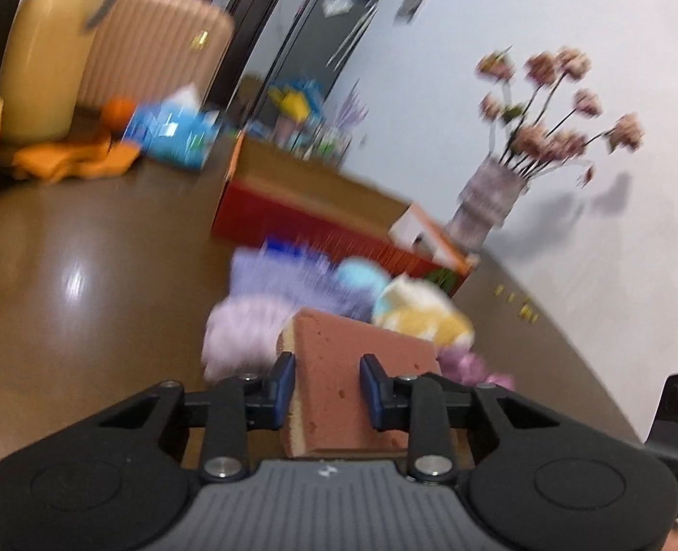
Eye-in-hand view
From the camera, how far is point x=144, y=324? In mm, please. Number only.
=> 230
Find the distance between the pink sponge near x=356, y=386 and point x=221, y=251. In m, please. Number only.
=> 0.258
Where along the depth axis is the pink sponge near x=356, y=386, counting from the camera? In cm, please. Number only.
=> 14.2
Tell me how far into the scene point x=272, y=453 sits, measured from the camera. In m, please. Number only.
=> 0.200
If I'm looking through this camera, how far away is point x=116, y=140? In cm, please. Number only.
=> 43.0
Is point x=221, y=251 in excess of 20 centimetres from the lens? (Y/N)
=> Y
